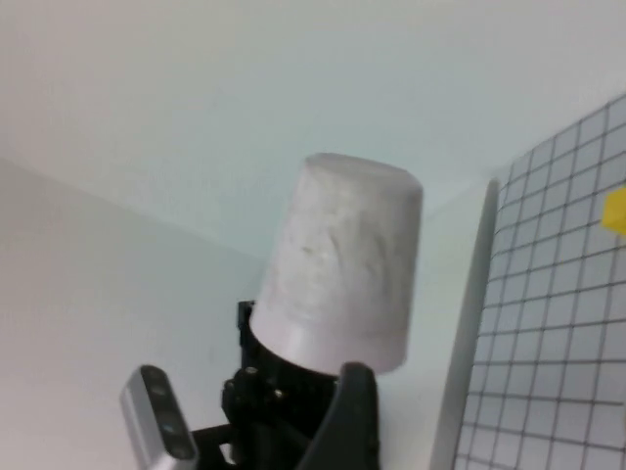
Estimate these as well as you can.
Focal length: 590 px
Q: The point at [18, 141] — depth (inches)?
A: It's about 51.3in away.
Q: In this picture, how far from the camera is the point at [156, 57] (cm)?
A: Approximately 88.8cm.
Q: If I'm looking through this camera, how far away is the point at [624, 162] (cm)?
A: Roughly 57.5cm.
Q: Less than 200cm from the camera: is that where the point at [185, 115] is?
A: Yes.
